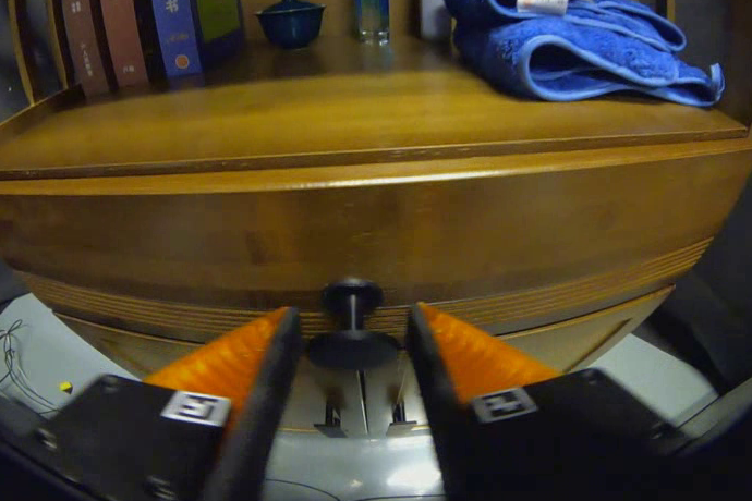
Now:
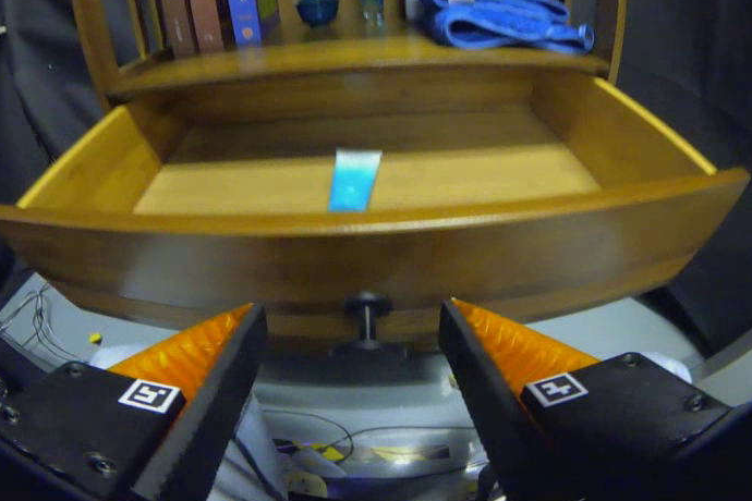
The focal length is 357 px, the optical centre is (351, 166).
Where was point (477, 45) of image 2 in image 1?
[571, 95]
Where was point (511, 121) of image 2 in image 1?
hidden
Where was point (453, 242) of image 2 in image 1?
moved
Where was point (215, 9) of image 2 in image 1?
[135, 26]
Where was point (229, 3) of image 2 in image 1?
[155, 17]
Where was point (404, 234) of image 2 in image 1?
moved
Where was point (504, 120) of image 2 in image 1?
hidden
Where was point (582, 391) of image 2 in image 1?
on the gripper
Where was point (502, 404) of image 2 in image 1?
on the gripper
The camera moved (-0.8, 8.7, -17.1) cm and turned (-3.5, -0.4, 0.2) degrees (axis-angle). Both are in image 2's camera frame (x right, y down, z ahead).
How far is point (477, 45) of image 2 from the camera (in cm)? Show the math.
Same point in image 1: (571, 95)
Lens distortion: too large to triangulate
Depth by eye ≈ 32.5 cm
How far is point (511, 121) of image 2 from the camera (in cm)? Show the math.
Same point in image 1: hidden, so can't triangulate
Depth by eye ≈ 42.9 cm
